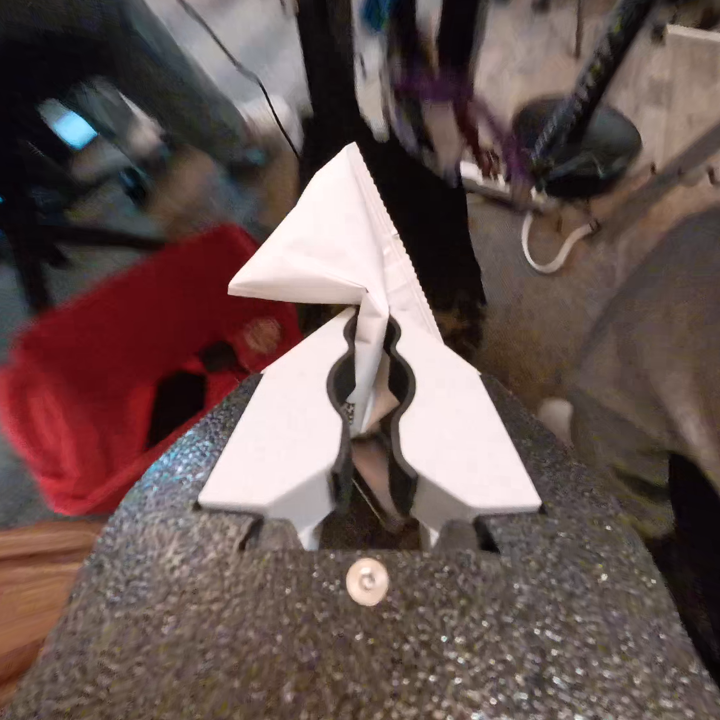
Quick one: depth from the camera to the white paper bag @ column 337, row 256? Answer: 0.117 m or so.
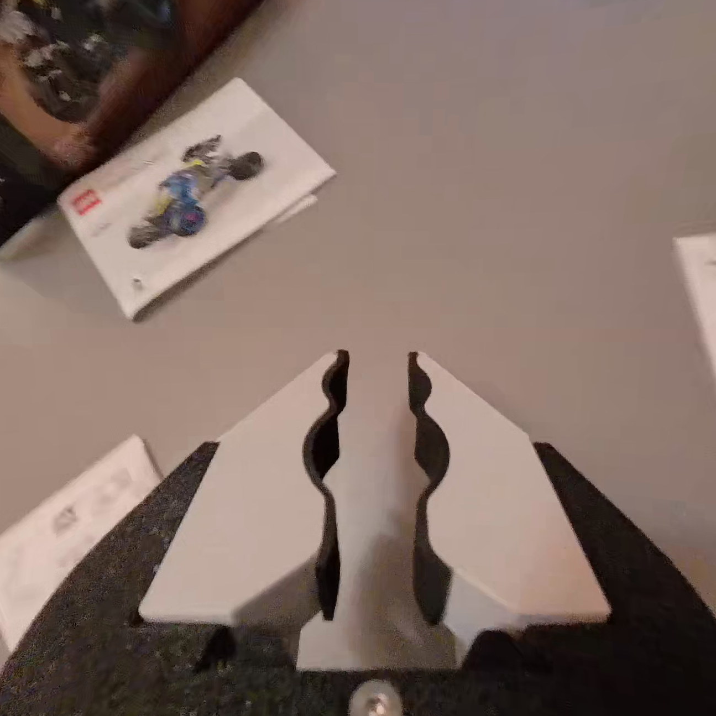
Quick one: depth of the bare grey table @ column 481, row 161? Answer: 0.238 m or so.
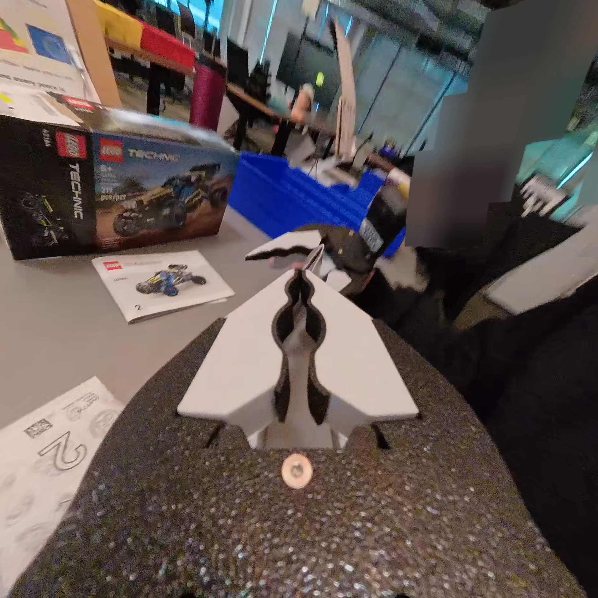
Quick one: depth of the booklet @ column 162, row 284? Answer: 0.314 m or so.
